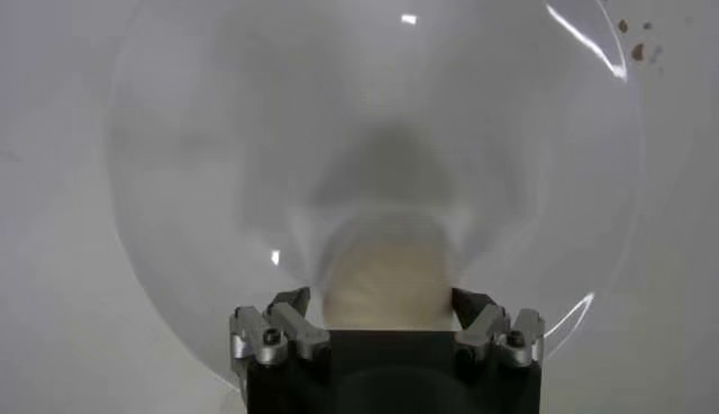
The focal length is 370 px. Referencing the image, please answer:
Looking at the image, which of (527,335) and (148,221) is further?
(148,221)

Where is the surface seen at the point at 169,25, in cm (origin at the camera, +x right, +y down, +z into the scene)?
(-11.0, -10.4, 20.7)

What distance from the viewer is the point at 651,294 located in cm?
26.5

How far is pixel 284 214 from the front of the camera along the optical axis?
0.232 meters

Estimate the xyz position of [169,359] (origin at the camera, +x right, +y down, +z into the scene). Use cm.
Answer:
(-12.8, 9.9, 24.1)

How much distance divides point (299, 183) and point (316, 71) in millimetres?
71

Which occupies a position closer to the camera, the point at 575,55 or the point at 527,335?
the point at 527,335

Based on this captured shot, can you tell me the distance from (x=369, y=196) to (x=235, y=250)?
0.091m

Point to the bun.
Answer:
(389, 280)

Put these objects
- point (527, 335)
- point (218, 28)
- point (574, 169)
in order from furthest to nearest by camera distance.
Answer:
point (574, 169), point (218, 28), point (527, 335)

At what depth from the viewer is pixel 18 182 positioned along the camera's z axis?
226 mm

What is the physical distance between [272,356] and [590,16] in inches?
10.69

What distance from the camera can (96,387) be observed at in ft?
0.783

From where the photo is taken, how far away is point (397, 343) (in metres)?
0.158

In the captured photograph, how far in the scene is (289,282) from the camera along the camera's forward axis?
25.2 cm

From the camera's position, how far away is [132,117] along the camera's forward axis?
20.9 cm

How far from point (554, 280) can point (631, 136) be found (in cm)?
10.9

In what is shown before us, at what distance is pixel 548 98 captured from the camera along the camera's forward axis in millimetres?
243
